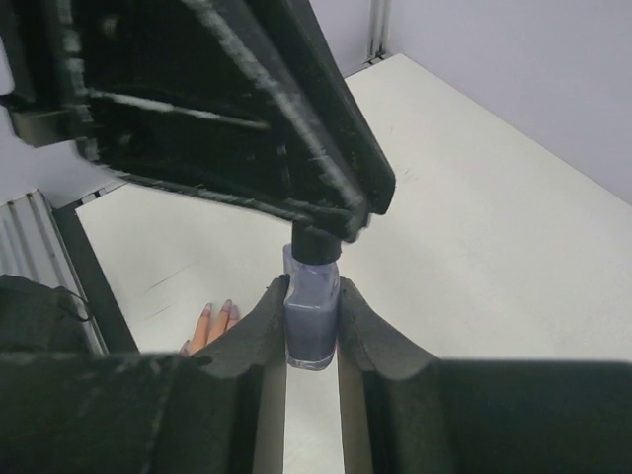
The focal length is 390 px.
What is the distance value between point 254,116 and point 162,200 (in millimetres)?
574

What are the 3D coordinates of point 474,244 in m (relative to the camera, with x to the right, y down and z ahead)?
(0.228, 0.004, 0.558)

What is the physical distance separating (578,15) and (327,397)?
0.597 metres

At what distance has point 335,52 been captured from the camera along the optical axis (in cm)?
81.8

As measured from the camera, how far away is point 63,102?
102 mm

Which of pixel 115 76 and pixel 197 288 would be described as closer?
pixel 115 76

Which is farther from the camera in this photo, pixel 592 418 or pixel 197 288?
pixel 197 288

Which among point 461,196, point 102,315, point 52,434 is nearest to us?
point 52,434

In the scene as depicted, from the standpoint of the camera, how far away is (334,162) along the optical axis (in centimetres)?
10.0

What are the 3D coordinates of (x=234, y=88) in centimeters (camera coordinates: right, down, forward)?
(-2.1, -3.9, 9.7)

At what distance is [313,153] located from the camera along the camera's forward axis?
0.327 feet

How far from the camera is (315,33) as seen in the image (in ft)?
0.329

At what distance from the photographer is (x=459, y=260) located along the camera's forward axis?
0.545 metres

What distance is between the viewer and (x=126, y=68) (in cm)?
9.9

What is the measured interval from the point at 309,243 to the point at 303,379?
15.08 inches

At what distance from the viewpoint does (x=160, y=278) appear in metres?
0.543

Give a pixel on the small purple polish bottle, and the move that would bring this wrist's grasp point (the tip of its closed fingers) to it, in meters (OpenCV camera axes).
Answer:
[313, 318], offset (0.000, 0.005, -0.033)

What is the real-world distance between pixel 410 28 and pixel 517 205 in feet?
1.407
